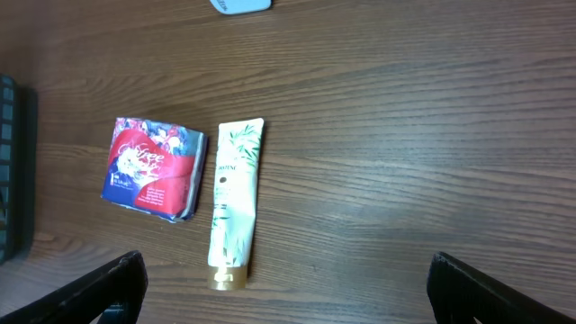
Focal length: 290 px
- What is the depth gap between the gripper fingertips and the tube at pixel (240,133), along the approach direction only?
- About 29.0 centimeters.
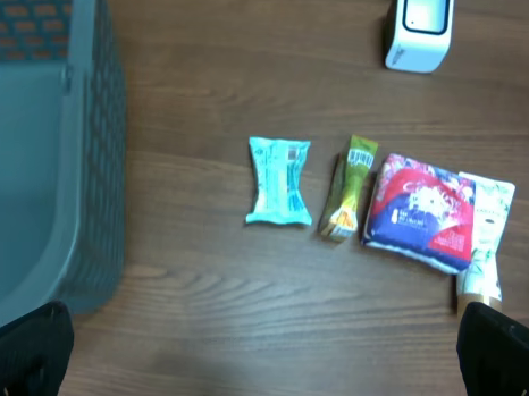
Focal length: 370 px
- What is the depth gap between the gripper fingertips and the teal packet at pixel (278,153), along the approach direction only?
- About 41.9 centimeters.
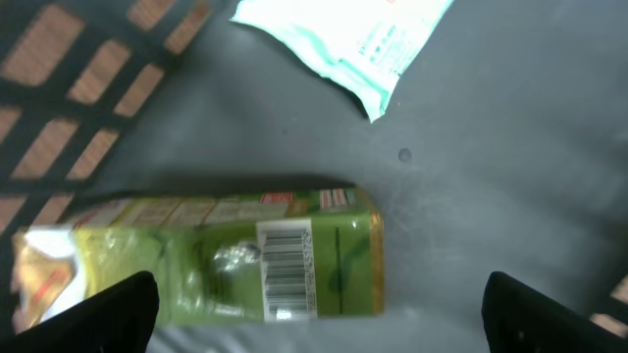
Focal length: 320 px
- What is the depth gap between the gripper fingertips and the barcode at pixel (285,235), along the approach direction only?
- About 2.1 centimeters.
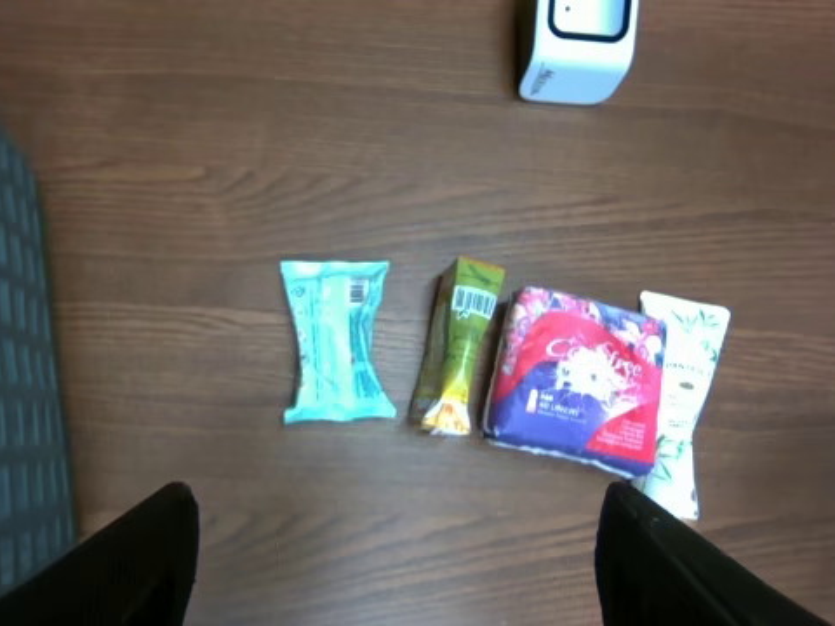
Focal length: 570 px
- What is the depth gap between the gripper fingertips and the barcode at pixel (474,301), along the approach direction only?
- About 31.5 centimeters.
